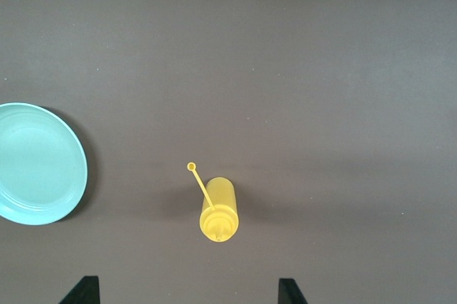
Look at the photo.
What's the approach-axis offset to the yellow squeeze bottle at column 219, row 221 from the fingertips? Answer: 19.1 centimeters
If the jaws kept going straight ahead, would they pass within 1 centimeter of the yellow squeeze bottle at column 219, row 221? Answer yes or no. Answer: no
